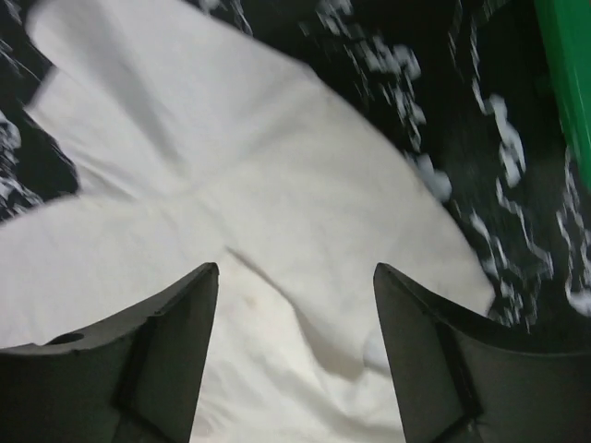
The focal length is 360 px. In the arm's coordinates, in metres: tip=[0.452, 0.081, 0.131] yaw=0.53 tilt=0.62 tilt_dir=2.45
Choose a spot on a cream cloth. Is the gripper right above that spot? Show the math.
Cream cloth: at (232, 185)
Going straight down, the gripper lands at: (336, 204)
Offset right in the picture ~ -0.079 m
Offset up in the picture ~ 0.012 m
Picture right, in the arm's axes = (cos(yaw), sin(yaw)) = (cos(0.53), sin(0.53)) = (0.863, 0.506)
Picture up, in the arm's axes = (-sin(yaw), cos(yaw)) = (-0.506, 0.863)
Move = offset right * picture right + offset up * picture up = -0.079 * (0.863, 0.506) + 0.012 * (-0.506, 0.863) = (-0.074, -0.030) m
Target = tip + move = (0.452, 0.081) + (-0.074, -0.030) = (0.378, 0.051) m
Length of the move = sqrt((-0.074)**2 + (-0.030)**2) = 0.080 m
Lined up (within 0.02 m)? 0.080 >= 0.02, so no
